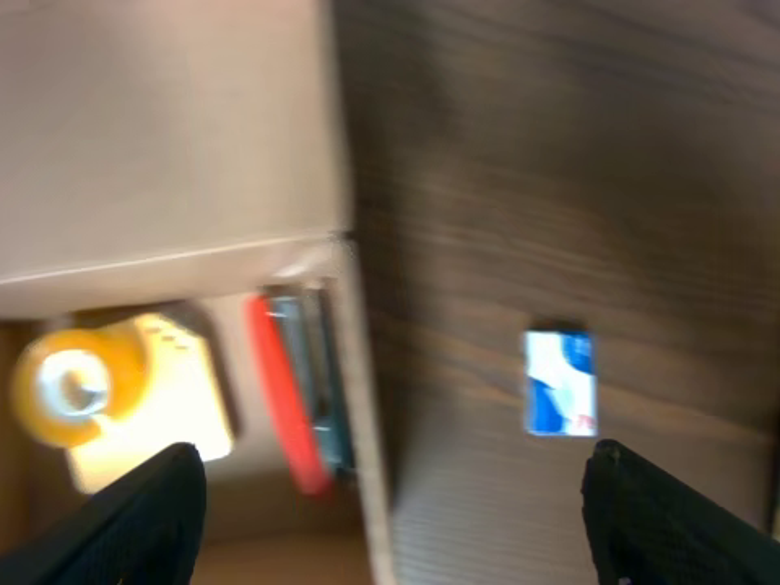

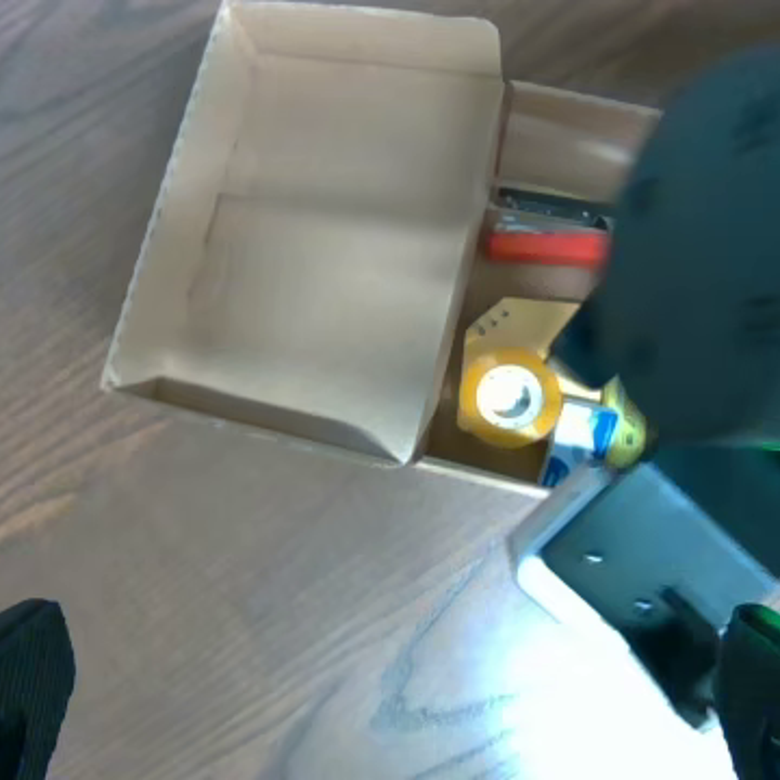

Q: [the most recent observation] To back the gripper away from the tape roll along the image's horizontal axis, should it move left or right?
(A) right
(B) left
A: B
